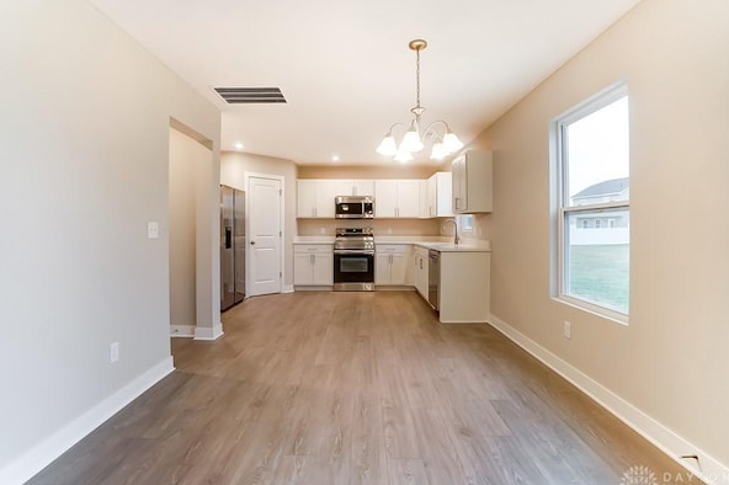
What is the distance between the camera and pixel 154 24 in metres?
1.97

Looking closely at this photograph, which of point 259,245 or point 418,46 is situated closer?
point 418,46

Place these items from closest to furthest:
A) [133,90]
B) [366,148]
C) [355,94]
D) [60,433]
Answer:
1. [60,433]
2. [133,90]
3. [355,94]
4. [366,148]

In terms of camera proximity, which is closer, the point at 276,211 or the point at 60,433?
the point at 60,433

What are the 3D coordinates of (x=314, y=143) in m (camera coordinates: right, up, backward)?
(-0.74, 1.47, -4.72)

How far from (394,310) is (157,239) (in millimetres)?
3130

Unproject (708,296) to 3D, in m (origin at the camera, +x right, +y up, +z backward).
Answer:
(1.57, -0.24, -1.48)

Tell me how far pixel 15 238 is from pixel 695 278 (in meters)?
3.12

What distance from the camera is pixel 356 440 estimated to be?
1.75 m

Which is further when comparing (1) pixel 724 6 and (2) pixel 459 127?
(2) pixel 459 127

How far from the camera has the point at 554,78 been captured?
258cm

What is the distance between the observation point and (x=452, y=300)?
400 centimetres

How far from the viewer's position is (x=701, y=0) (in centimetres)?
147

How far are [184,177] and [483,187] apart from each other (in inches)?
135

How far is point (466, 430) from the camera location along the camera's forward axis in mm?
1839

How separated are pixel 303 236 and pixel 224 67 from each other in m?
4.21

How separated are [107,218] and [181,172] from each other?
1.68 meters

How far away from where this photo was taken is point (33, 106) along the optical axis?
1487mm

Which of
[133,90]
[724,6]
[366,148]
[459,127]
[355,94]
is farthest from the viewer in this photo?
[366,148]

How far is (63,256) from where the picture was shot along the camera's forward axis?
166 cm

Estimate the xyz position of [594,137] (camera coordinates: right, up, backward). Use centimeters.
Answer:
(167, 77, -233)

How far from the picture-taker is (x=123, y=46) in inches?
80.8

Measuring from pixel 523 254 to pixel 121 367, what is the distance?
11.0 ft
